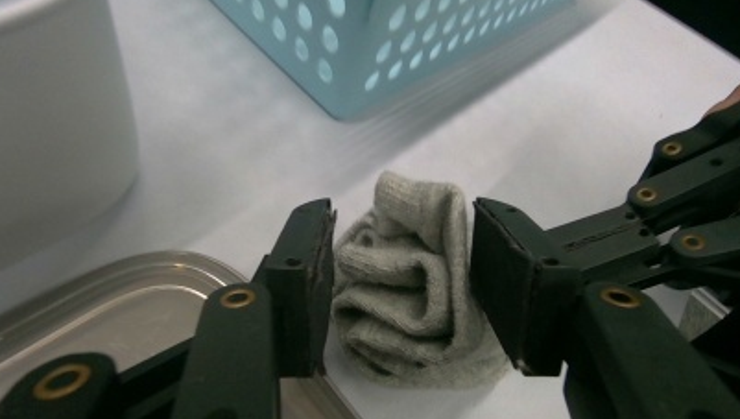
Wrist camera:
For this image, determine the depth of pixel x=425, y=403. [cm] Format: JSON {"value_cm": 12.9}
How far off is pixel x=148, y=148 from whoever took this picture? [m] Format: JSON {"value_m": 0.150}
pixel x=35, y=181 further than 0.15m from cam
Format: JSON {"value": false}
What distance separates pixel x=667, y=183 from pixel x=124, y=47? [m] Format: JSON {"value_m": 0.217}
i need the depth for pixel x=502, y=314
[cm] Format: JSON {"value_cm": 8.2}
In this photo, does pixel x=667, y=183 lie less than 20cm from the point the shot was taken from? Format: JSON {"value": true}
